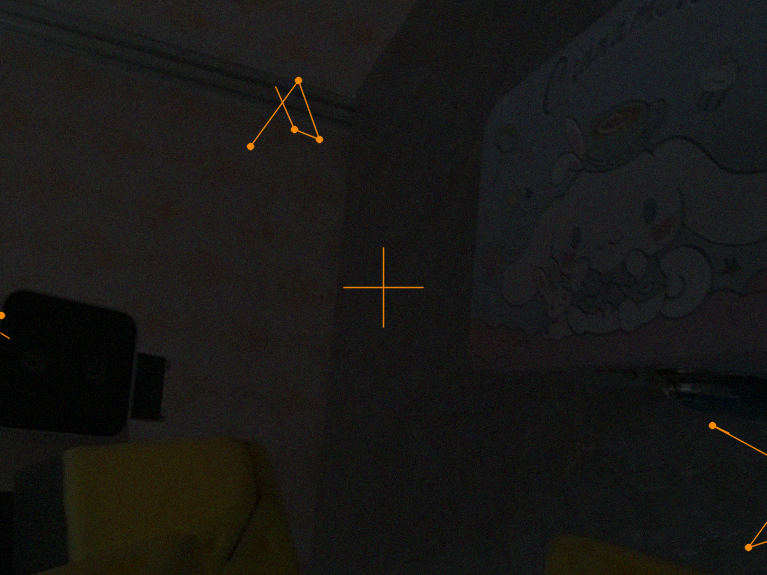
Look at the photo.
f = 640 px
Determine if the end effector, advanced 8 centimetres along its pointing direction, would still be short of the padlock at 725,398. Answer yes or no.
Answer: yes
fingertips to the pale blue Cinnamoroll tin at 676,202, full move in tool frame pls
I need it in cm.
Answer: right 8.8, up 2.4 and forward 11.3
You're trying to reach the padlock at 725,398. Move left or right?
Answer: right
